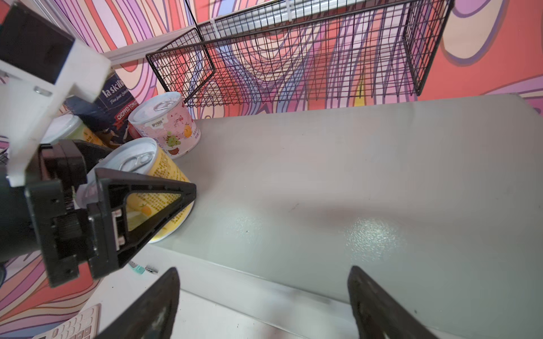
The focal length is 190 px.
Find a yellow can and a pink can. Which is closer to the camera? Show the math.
Yellow can: at (138, 157), depth: about 17.3 cm
Pink can: at (161, 118), depth: about 24.0 cm
Depths: 17.3 < 24.0
Closer to the camera: yellow can
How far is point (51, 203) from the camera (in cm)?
10.9
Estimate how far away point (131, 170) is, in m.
0.162
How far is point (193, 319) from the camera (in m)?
0.452
